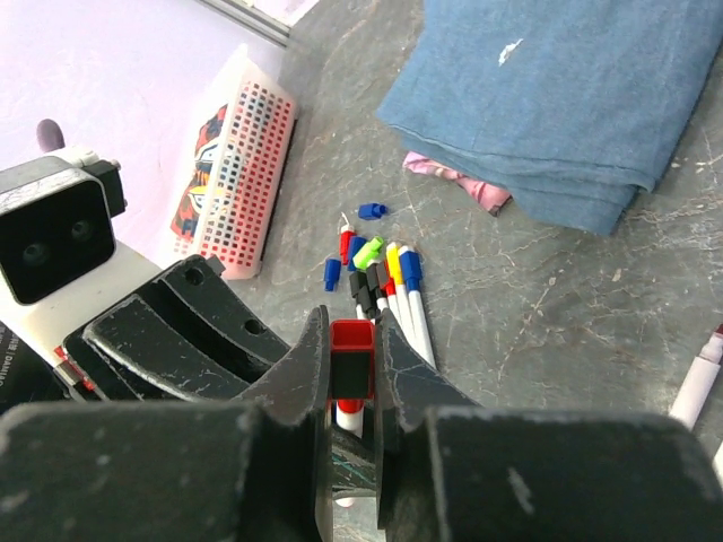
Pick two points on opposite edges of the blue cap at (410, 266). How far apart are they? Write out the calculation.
Real span ≈ 3.1 cm
Edge pixels: (408, 251), (414, 289)
Apparent span = √((414 − 408)² + (289 − 251)²) = 38 px
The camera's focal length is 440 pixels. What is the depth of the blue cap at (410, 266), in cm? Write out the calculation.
Distance = focal length × real span ÷ apparent span = 440 × 3.1 ÷ 38 = 35.9 cm
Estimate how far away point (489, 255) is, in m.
0.30
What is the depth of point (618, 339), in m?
0.22
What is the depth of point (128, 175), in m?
0.73
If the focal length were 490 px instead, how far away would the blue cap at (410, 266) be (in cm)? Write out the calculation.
Distance = focal length × real span ÷ apparent span = 490 × 3.1 ÷ 38 = 40.0 cm
